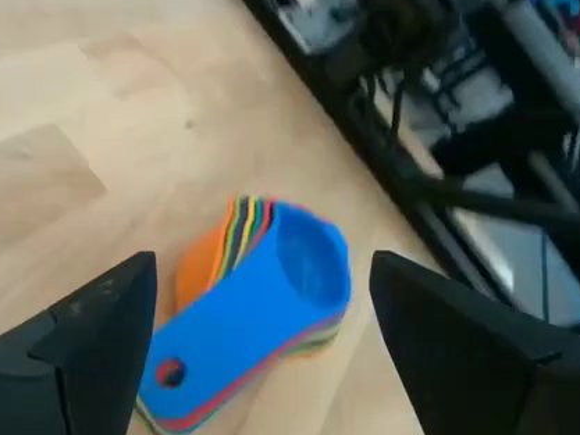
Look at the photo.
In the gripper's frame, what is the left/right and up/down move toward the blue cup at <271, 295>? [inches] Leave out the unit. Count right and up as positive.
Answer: [0.4, -1.9]
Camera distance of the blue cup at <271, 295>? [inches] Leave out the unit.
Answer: 7.6
